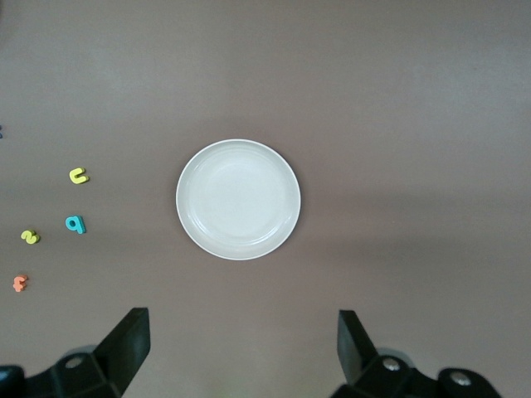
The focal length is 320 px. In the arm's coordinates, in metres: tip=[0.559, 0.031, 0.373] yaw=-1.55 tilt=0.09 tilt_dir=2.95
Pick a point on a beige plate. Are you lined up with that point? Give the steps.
Beige plate: at (238, 200)
Where the gripper would land: (262, 190)
Gap right in the picture ≈ -0.040 m
Gap up in the picture ≈ -0.015 m
Picture right, in the arm's axes = (cos(yaw), sin(yaw)) = (cos(-1.55), sin(-1.55)) = (0.021, -1.000)
Picture up, in the arm's axes = (-sin(yaw), cos(yaw)) = (1.000, 0.021)
Move = gap right * picture right + gap up * picture up = -0.040 * (0.021, -1.000) + (-0.015) * (1.000, 0.021) = (-0.016, 0.040) m
Target = tip + move = (0.559, 0.031) + (-0.016, 0.040) = (0.543, 0.071) m
Distance to move = sqrt((-0.016)^2 + 0.040^2) = 0.043 m
Lined up (within 0.02 m)? 0.043 >= 0.02, so no
